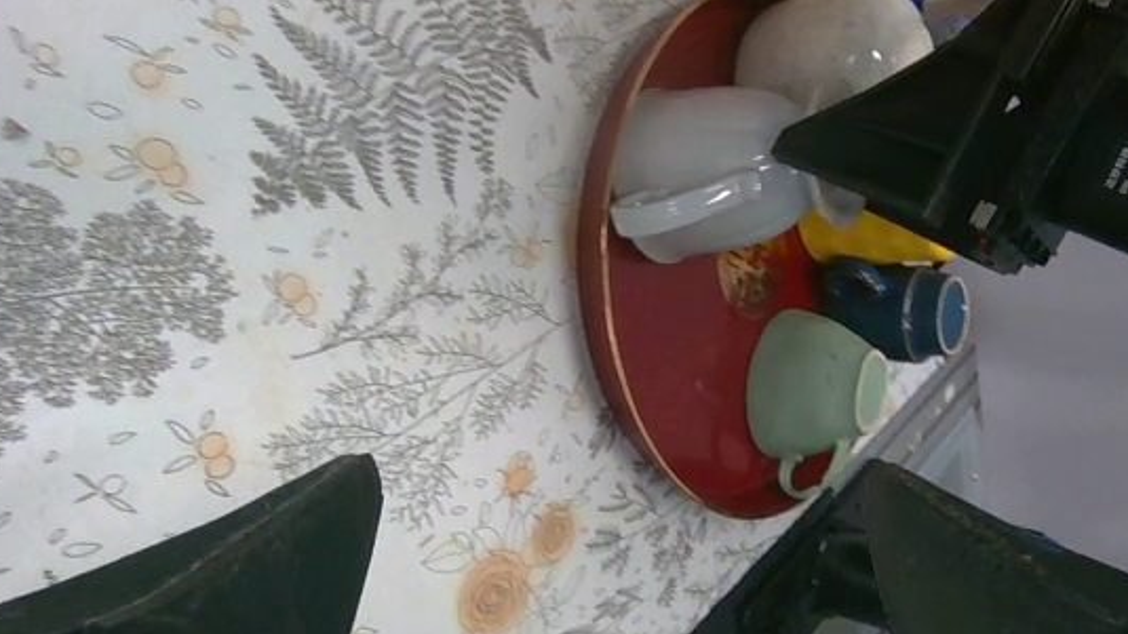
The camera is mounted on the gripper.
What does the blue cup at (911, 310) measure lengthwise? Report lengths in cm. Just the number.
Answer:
9.5
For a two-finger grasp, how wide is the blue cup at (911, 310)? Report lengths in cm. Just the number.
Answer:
5.5
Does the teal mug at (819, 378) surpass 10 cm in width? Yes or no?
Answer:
no
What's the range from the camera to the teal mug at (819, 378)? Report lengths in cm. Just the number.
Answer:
47.8
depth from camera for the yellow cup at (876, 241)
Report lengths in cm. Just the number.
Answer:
50.1
